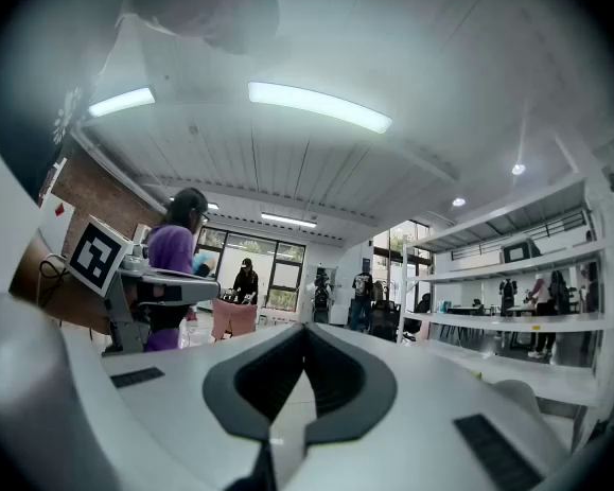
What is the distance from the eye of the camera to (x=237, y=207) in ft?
12.98

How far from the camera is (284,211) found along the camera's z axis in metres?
3.87

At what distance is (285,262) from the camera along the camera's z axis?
16.724 feet

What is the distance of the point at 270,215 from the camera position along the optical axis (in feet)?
10.77

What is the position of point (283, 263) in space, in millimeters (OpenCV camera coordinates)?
(-746, 580, 5081)

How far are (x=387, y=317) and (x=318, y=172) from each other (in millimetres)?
2496

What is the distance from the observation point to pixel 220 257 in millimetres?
4712

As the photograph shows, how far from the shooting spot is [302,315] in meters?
4.16

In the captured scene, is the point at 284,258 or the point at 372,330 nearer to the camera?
the point at 372,330

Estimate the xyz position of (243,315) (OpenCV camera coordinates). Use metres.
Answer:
(-0.837, 0.925, 1.933)

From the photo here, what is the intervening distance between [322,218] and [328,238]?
4.297ft

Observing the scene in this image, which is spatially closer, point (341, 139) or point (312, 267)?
point (341, 139)

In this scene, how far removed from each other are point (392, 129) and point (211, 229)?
5377mm

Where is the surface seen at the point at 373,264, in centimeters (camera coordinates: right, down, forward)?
(239.2, 68.2, 549.8)

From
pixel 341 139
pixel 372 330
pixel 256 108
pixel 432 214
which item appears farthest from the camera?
pixel 432 214

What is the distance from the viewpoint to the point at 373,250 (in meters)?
5.56

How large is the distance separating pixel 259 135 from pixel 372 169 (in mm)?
1597

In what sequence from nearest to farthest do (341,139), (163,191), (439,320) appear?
(439,320) → (341,139) → (163,191)

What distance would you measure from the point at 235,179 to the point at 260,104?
1.68 m

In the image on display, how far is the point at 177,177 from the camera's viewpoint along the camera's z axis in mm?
2709

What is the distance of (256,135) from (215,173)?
1323 millimetres

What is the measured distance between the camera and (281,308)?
4.76 metres

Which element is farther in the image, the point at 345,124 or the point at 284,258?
the point at 284,258
